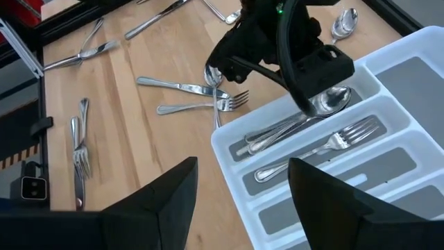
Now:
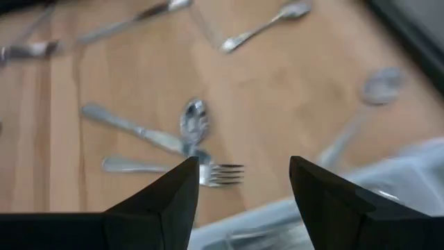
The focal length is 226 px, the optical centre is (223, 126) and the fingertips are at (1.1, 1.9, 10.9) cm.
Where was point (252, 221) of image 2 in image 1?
[258, 118]
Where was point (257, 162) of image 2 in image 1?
[258, 86]
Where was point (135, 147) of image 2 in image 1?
[176, 96]
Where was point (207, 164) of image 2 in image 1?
[225, 98]
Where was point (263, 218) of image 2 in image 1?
[267, 117]
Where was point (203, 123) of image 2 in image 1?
[219, 74]
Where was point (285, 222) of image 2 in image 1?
[289, 118]
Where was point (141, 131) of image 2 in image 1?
[178, 86]
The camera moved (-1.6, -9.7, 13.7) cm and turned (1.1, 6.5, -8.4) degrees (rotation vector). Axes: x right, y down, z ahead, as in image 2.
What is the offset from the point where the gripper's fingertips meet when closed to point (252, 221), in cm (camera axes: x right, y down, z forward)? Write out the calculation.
In image 1: (258, 118)
Lens distortion: small
With the camera's turn undone = (258, 118) rotated by (-1.1, -6.5, 8.4) degrees = (233, 126)
Shift in y = 126 - 221 = -95 px
Pixels from centre = 126 - 126 = 0 px
Depth = (focal length * move down - pixels from centre * move ahead) / shift = (226 * (-9.7) - 0 * 13.7) / (-95) = (-2192.2 - 0) / (-95) = -2192.2 / (-95) = 23.1 cm
Right of the camera = (x - centre x) * depth / focal length = (252 - 223) * 23.1 / 226 = 3.0 cm
Down from the camera = (y - centre y) * depth / focal length = (221 - 126) * 23.1 / 226 = 9.7 cm
From the fingertips = (right, down, depth) - fingertips = (3.0, 9.7, 23.1) - (1.1, 1.9, 10.9) = (1.9, 7.8, 12.2) cm
Would closing now pinch that exact spot? no
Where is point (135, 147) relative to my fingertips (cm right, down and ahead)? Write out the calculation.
In image 1: (176, 96)
Lens distortion: small
With the camera's turn undone = (176, 96) rotated by (-1.1, -6.5, 8.4) degrees = (154, 91)
Shift in y = 91 - 147 = -56 px
Pixels from centre = 91 - 126 = -35 px
Depth = (focal length * move down - pixels from centre * move ahead) / shift = (226 * (-9.7) - (-35) * 13.7) / (-56) = (-2192.2 - (-479.5)) / (-56) = -1712.7 / (-56) = 30.6 cm
Right of the camera = (x - centre x) * depth / focal length = (135 - 223) * 30.6 / 226 = -11.9 cm
Down from the camera = (y - centre y) * depth / focal length = (147 - 126) * 30.6 / 226 = 2.8 cm
From the fingertips = (right, down, depth) - fingertips = (-11.9, 2.8, 30.6) - (1.1, 1.9, 10.9) = (-13.0, 0.9, 19.7) cm
Would closing now pinch that exact spot? no
